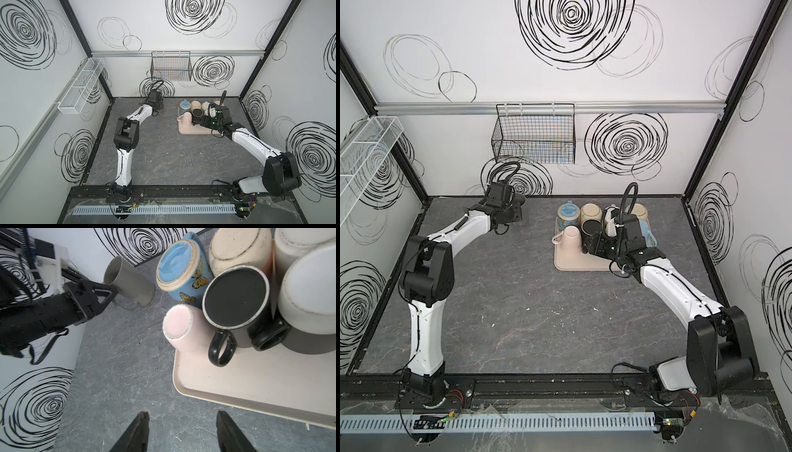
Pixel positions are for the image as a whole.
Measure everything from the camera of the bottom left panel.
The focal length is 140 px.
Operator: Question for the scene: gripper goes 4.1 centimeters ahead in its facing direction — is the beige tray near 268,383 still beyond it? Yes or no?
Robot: Yes
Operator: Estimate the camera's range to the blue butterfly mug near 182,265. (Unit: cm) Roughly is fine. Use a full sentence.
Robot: Measured from the camera, the blue butterfly mug near 182,265 is 20 centimeters away.
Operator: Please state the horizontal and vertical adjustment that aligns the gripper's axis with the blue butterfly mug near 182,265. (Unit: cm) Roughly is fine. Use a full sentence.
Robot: To line the gripper up with the blue butterfly mug near 182,265, it should move 0 centimeters right and 9 centimeters up.
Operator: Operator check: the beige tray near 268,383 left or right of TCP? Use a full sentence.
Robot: Measured against the claw, the beige tray near 268,383 lies right.
